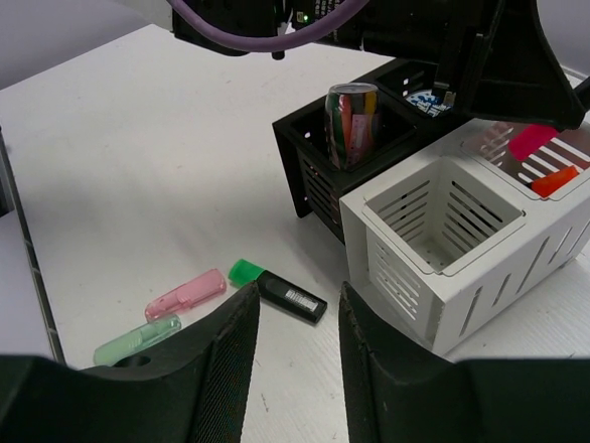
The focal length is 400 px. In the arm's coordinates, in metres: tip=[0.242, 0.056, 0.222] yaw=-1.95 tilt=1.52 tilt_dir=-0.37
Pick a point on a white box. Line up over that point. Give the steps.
White box: pixel (439, 217)
Spot straight below the gripper: (339, 420)
Error right in the picture ≈ 0.096 m
Error up in the picture ≈ 0.150 m
Picture right, in the arm's axes = (cos(yaw), sin(yaw)) = (cos(-1.95), sin(-1.95)) = (-0.370, -0.929)
Picture up, in the arm's axes = (-sin(yaw), cos(yaw)) = (0.929, -0.370)
Move = error right · picture right + error up · picture up = 0.096 · (-0.370, -0.929) + 0.150 · (0.929, -0.370) = (0.104, -0.145) m
Target = tip + move = (0.242, 0.056) + (0.104, -0.145) = (0.346, -0.089) m
Distance to move = √(0.104² + (-0.145)²) = 0.178 m
Lined up before moving (within 0.02 m)? 0.178 ≥ 0.02, so no
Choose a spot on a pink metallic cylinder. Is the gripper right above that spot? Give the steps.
Pink metallic cylinder: pixel (352, 122)
Spot straight below the gripper: (339, 420)
Error right in the picture ≈ 0.027 m
Error up in the picture ≈ 0.196 m
Picture right, in the arm's axes = (cos(yaw), sin(yaw)) = (cos(-1.95), sin(-1.95)) = (-0.370, -0.929)
Picture up, in the arm's axes = (-sin(yaw), cos(yaw)) = (0.929, -0.370)
Move = error right · picture right + error up · picture up = 0.027 · (-0.370, -0.929) + 0.196 · (0.929, -0.370) = (0.172, -0.098) m
Target = tip + move = (0.242, 0.056) + (0.172, -0.098) = (0.414, -0.042) m
Distance to move = √(0.172² + (-0.098)²) = 0.198 m
Lined up (within 0.02 m)? 0.198 ≥ 0.02, so no
